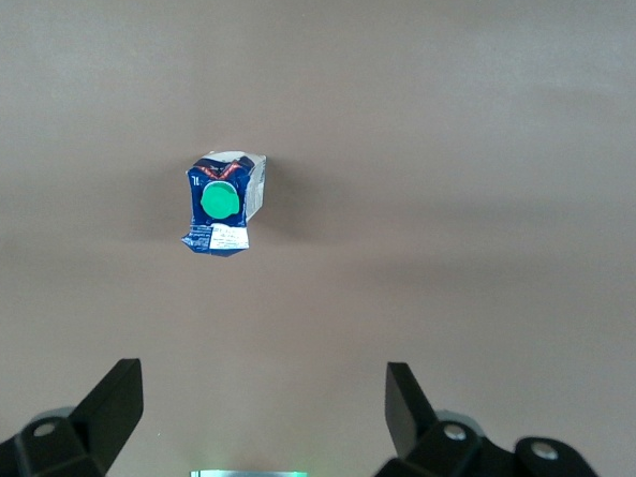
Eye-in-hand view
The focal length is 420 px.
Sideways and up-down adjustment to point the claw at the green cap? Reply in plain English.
The offset is 0.054 metres left and 0.054 metres up.

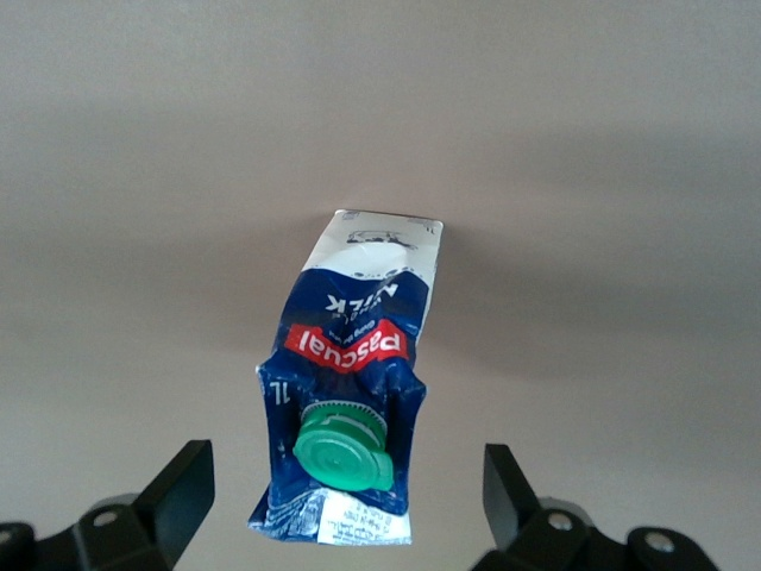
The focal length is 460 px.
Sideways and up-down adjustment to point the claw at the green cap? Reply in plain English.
The offset is 0.004 metres left and 0.009 metres up.

